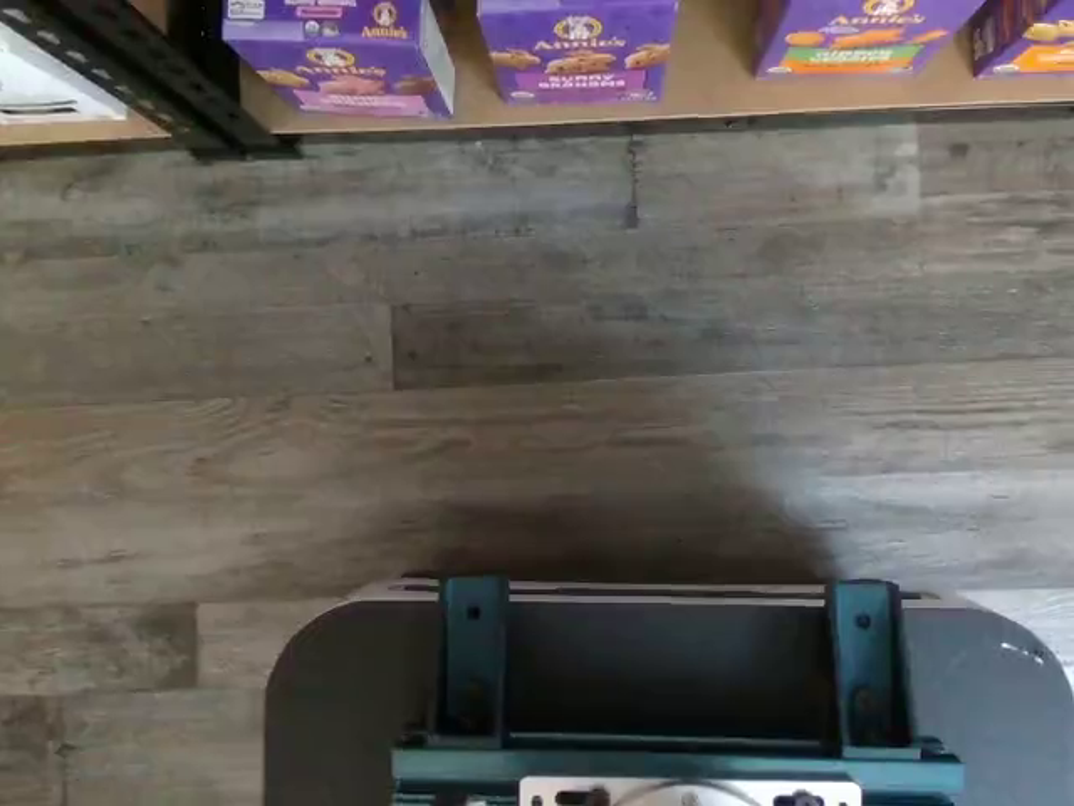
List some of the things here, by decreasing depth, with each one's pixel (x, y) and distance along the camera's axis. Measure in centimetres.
1. white package: [34, 86]; 82.2 cm
2. purple snack box: [541, 51]; 76.7 cm
3. black metal shelf post: [183, 79]; 76.4 cm
4. purple snack box: [351, 57]; 73.6 cm

